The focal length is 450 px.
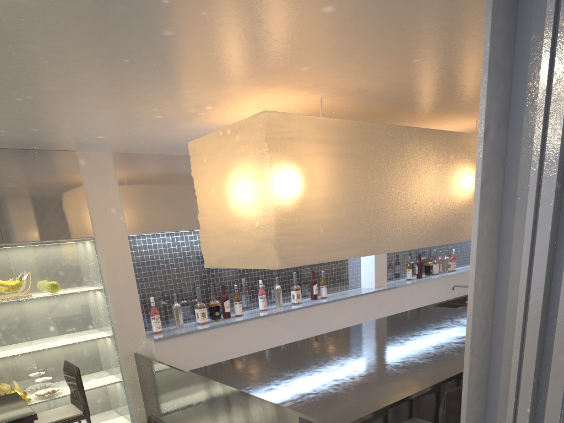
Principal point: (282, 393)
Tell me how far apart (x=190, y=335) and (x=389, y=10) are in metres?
1.63

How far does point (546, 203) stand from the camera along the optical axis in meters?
0.61

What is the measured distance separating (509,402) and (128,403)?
187 centimetres

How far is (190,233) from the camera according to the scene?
2375 mm

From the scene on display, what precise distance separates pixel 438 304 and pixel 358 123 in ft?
4.84

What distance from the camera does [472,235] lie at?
0.70m

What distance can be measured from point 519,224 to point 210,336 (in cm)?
180

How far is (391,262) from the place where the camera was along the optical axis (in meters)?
3.44

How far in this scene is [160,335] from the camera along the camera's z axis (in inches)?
87.1

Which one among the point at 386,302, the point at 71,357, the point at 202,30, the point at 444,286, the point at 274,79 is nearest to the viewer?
the point at 202,30

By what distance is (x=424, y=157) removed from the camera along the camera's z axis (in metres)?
1.67

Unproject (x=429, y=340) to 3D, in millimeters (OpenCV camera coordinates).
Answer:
(623, -224, 1916)

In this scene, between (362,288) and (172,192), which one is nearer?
(172,192)

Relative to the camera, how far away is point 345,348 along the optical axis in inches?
74.7

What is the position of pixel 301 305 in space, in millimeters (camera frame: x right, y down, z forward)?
(115, -535, 2745)

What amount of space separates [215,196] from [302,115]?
377mm

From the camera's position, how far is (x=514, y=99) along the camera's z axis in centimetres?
67

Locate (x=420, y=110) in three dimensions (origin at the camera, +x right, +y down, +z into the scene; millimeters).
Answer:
(506, -1032, 1654)

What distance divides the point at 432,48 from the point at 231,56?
0.47m

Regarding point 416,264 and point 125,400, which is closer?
point 125,400

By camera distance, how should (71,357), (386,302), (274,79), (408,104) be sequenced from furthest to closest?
(386,302), (71,357), (408,104), (274,79)

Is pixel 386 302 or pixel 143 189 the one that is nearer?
pixel 143 189

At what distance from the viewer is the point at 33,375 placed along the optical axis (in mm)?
1925
